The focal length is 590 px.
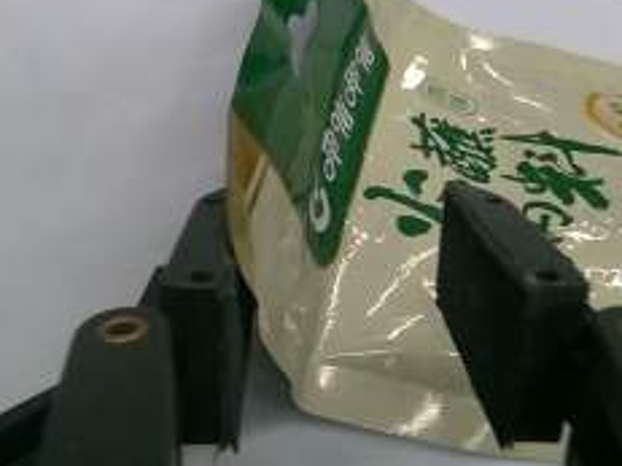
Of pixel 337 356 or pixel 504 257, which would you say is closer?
pixel 504 257

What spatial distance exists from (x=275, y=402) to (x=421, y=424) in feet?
0.100

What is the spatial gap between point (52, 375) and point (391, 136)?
10.0 centimetres

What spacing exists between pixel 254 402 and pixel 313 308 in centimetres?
2.3

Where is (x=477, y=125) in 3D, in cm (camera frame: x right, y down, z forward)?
(4.7, -3.1, 16.5)

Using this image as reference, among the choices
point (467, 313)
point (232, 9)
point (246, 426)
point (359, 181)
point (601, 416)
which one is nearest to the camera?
point (601, 416)

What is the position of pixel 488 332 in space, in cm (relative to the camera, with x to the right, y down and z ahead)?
(2.5, 1.4, 8.4)

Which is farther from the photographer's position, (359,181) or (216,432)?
(359,181)

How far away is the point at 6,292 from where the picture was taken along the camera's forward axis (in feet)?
0.394

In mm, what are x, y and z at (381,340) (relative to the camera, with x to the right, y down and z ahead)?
(15, 24, 131)

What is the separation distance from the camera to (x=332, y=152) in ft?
0.443

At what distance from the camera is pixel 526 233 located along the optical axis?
3.34 inches

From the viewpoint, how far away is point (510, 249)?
0.080 metres

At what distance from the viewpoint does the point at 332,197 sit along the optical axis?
13.7 cm

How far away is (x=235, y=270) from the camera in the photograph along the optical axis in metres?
0.078

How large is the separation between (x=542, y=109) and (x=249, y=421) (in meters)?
0.121

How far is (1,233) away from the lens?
0.125 metres

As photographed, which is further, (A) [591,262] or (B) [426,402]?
(A) [591,262]

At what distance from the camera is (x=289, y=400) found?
0.122m

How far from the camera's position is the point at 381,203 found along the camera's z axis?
14.6 cm

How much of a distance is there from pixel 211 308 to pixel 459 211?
0.044 meters

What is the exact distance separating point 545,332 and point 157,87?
11.6cm

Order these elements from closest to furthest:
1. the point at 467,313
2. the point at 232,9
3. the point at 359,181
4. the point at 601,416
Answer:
the point at 601,416 → the point at 467,313 → the point at 359,181 → the point at 232,9
